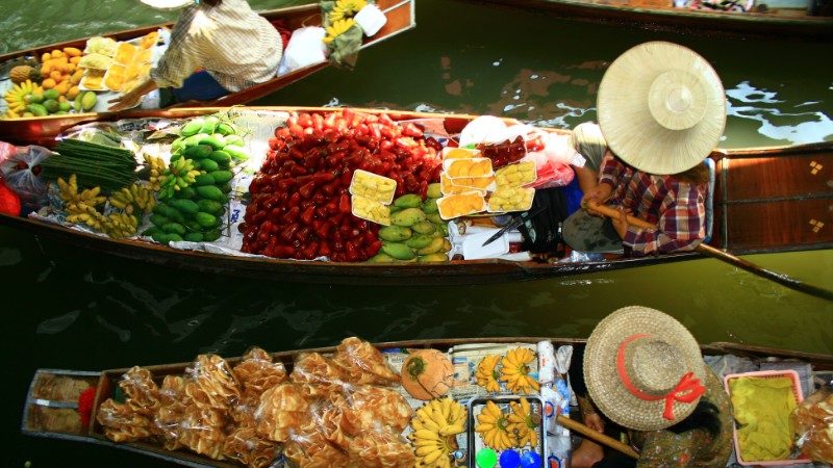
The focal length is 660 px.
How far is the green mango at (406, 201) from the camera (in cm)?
525.4
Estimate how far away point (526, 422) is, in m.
4.29
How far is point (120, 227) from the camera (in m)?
5.73
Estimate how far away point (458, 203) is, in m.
5.11
